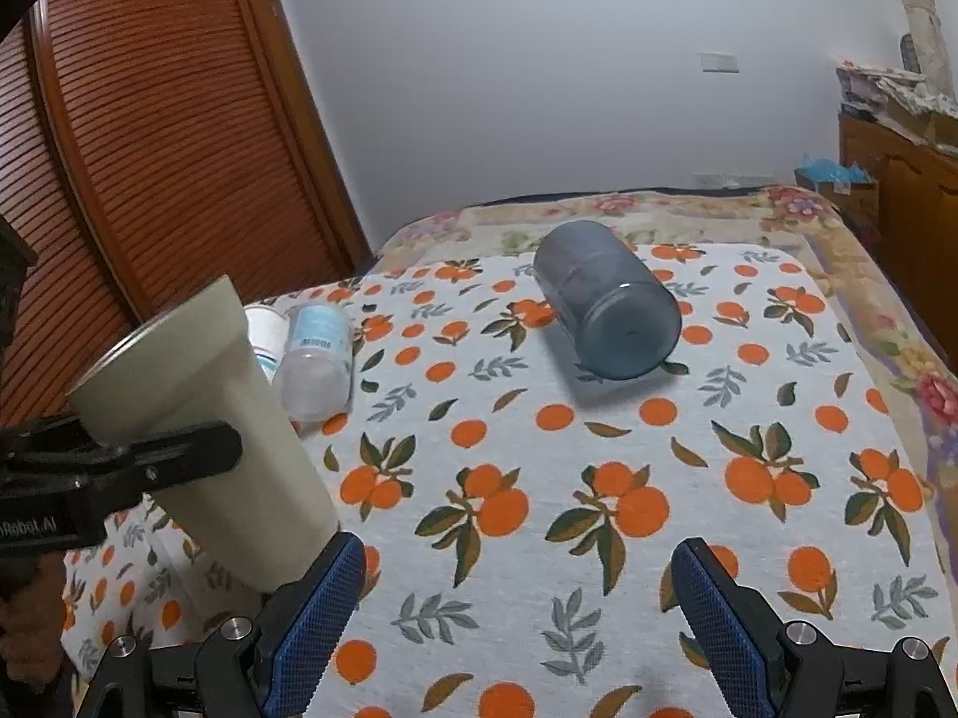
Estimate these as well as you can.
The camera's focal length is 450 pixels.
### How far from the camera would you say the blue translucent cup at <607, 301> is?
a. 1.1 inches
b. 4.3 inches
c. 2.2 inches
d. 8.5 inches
d. 8.5 inches

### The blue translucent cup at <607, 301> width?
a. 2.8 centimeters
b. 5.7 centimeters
b. 5.7 centimeters

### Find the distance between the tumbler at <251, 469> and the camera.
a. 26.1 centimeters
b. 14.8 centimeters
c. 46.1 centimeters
b. 14.8 centimeters

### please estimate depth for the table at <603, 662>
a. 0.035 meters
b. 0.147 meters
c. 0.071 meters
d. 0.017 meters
b. 0.147 meters

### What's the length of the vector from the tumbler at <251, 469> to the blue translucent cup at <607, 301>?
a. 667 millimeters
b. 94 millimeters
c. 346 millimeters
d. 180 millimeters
d. 180 millimeters

